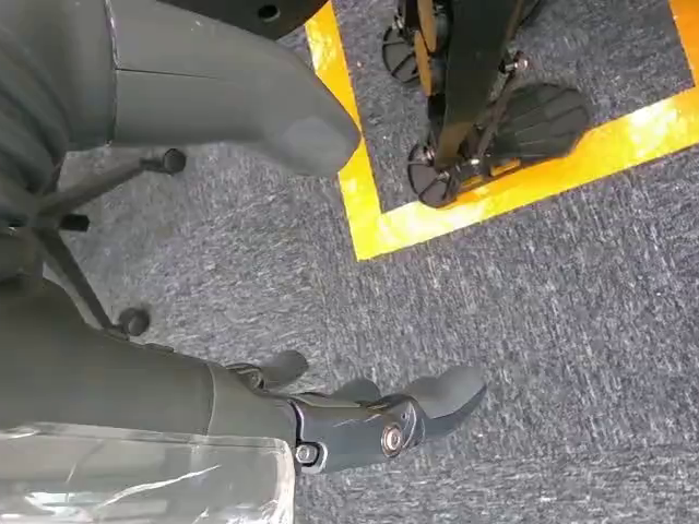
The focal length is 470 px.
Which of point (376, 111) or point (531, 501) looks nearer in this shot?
point (531, 501)

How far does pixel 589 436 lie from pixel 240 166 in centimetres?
66.5

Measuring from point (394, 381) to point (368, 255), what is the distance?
17.9 cm

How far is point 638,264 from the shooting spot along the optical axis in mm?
491

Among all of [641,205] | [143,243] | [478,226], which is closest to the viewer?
[641,205]

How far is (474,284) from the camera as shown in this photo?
0.590 metres

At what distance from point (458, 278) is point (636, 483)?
0.290 metres

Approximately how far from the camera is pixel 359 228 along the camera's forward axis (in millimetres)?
691

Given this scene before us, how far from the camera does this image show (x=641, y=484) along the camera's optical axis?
47.9 cm

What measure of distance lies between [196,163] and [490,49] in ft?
2.237

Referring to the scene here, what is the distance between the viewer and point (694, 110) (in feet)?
1.540

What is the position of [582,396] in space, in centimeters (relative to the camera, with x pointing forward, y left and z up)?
(51.4, -25.8, -14.9)

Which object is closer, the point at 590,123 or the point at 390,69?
the point at 590,123

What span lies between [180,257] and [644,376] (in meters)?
0.774

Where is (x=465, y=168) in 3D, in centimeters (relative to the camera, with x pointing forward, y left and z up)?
(56.9, -14.0, 11.3)

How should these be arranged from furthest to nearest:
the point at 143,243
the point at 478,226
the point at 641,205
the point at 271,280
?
the point at 143,243
the point at 271,280
the point at 478,226
the point at 641,205

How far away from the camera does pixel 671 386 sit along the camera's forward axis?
0.470 m

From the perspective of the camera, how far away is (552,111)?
534 mm

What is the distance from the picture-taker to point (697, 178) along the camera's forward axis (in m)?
0.465

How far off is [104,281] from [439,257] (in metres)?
0.787

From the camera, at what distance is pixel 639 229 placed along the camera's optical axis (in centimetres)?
49.1

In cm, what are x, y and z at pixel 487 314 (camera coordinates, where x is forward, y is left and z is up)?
(57.9, -17.0, -6.5)
